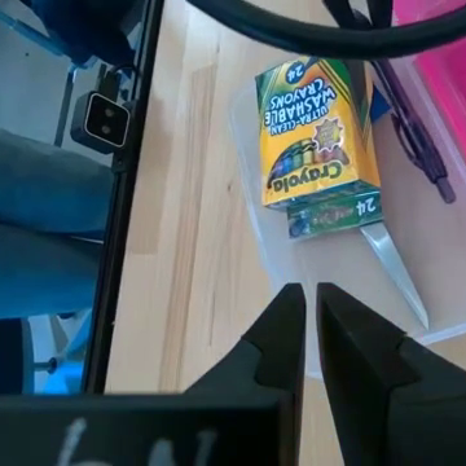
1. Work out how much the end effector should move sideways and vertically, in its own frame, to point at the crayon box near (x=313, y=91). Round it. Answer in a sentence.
The sideways and vertical offset from the gripper's axis to the crayon box near (x=313, y=91) is 0.01 metres to the right and 0.05 metres up.
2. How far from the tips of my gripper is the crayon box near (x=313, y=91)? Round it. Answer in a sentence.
The Euclidean distance from the gripper fingertips to the crayon box near (x=313, y=91) is 0.19 metres.
